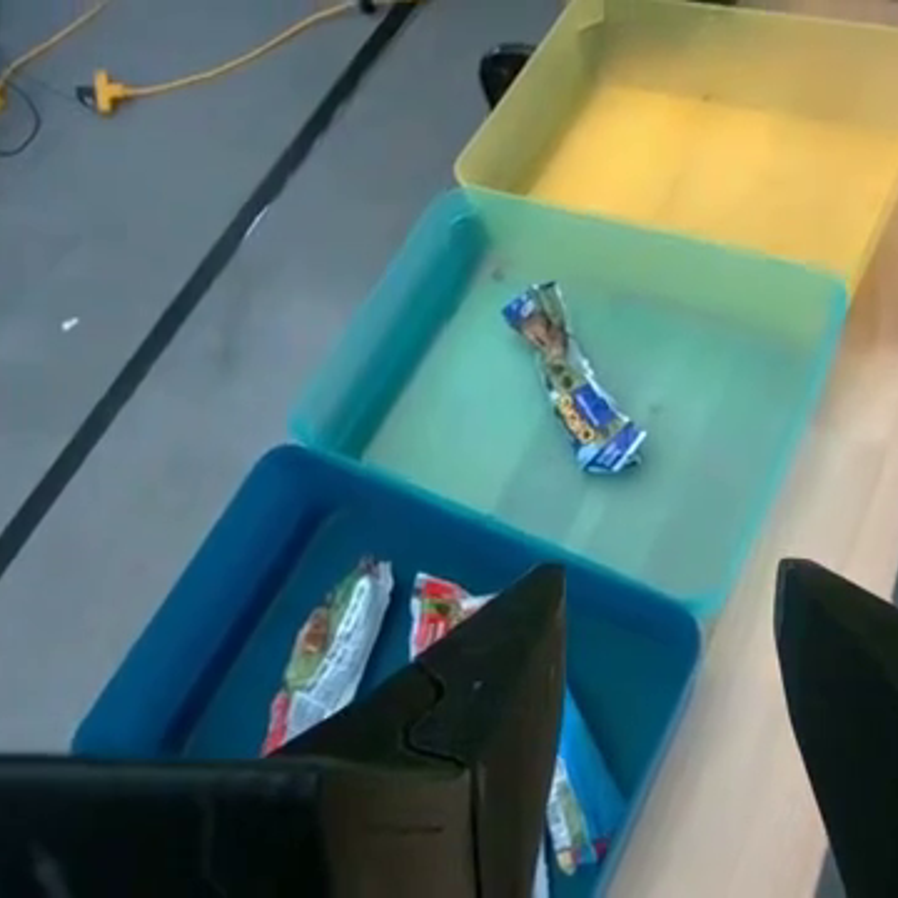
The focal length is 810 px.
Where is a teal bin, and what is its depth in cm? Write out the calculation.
Location: (707, 323)
Edges: (385, 279), (790, 456)
Size in the image = √((790 − 385)² + (456 − 279)²) = 442 px
Physical size ≈ 25.7 cm
Depth = focal length × physical size / size in the image = 810 × 25.7 / 442 = 47.1 cm
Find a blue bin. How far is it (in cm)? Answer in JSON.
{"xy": [313, 515], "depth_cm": 46.9}
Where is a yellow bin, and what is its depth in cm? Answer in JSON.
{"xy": [719, 123], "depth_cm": 55.8}
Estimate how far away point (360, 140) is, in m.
2.016
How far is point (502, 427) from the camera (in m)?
0.483
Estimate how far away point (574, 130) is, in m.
0.581
